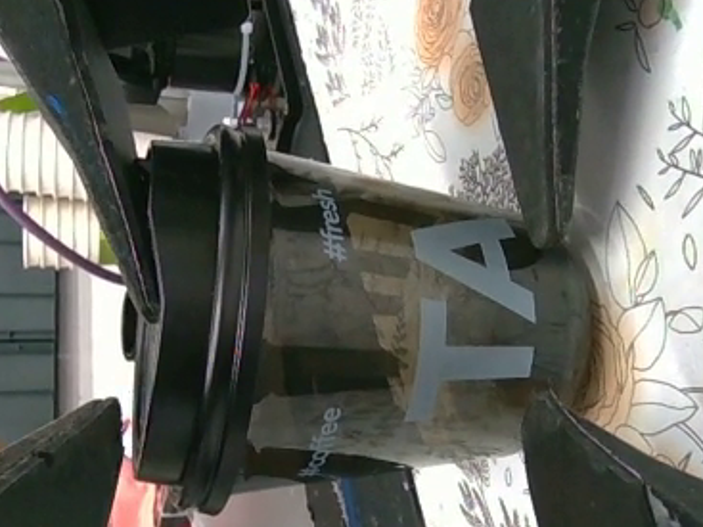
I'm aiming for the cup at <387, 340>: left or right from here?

Right!

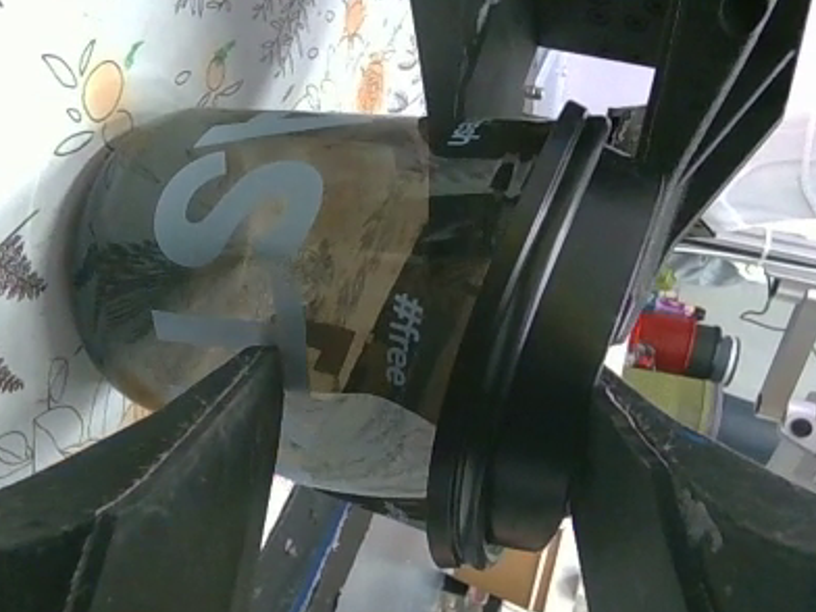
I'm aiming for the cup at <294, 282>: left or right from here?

Left!

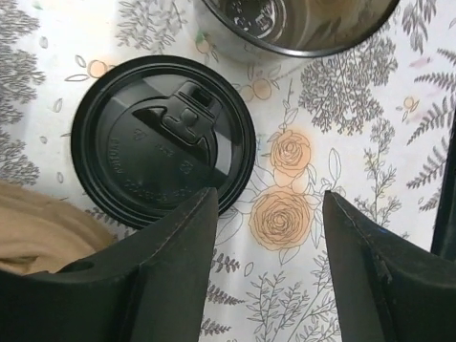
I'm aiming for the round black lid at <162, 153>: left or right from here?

Left!

